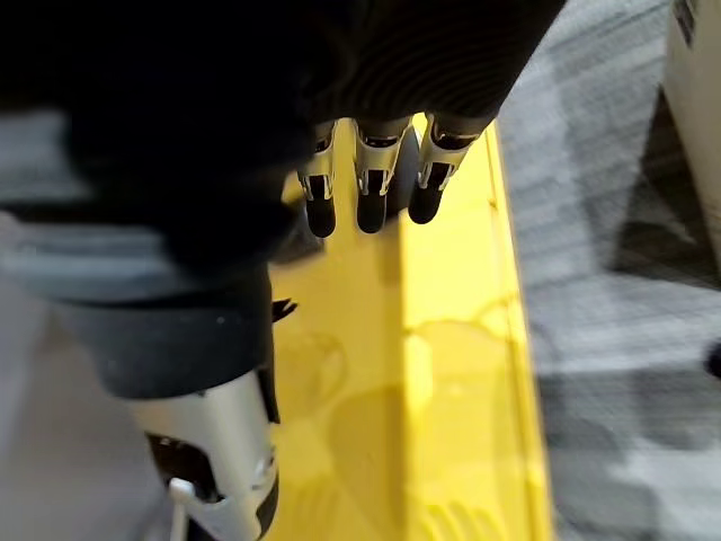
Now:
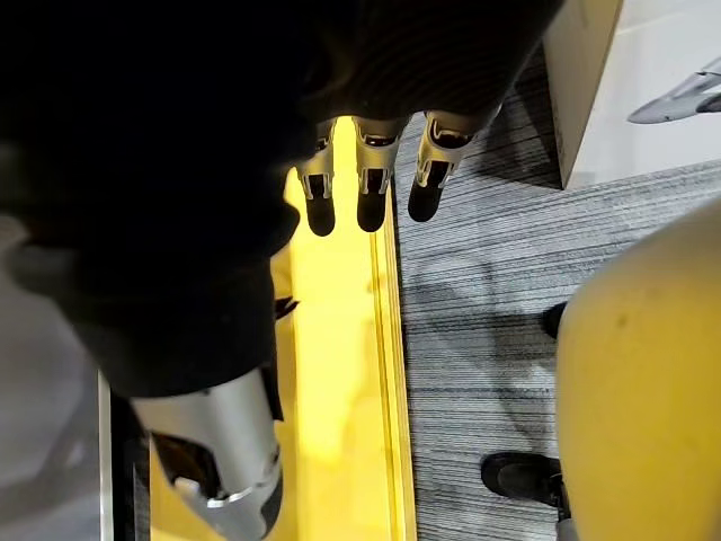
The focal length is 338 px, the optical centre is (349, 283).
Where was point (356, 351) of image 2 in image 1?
[493, 495]
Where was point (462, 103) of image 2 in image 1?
on the gripper
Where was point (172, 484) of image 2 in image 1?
on the gripper
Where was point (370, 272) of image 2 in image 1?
[505, 394]
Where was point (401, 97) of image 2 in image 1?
on the gripper
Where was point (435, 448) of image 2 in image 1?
out of view
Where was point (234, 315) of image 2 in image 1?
on the gripper
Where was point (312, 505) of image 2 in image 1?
out of view
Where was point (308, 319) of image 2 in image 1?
[426, 444]
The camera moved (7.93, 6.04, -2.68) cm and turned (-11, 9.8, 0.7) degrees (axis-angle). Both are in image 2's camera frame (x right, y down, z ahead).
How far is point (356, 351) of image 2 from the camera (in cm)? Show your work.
Same point in image 1: (493, 495)
Lens distortion: small
Without the rotation = (493, 495) rotated by (11, -9.8, -0.7) degrees = (421, 404)
Parallax in x = 421 - 356 = 65 px
Pixels from centre = 421 - 349 = 72 px
Depth = (focal length * move right - pixels from centre * move ahead) / parallax = (338 * 7.93 - 72 * (-2.68)) / 65 = (2680.34 - (-192.96)) / 65 = 2873.3 / 65 = 44.2 cm
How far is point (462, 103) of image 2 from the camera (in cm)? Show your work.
Same point in image 1: it moves with the camera, so can't triangulate
Depth by eye ≈ 6.9 cm
